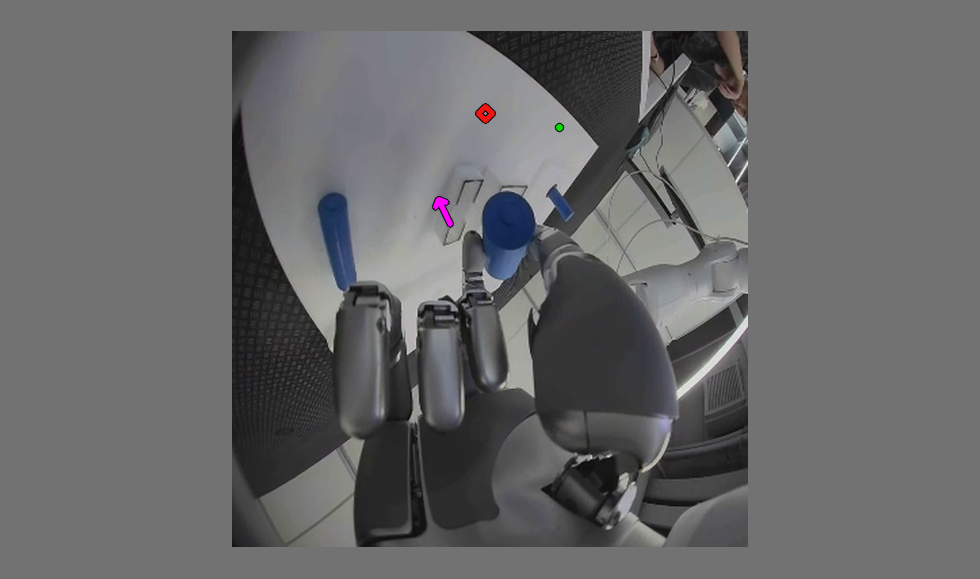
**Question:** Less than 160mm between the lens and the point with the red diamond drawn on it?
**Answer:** Yes

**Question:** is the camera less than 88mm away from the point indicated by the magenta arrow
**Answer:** No

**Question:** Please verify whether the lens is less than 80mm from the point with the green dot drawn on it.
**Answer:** No

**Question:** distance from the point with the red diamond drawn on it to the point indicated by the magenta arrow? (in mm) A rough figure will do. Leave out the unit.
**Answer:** 58

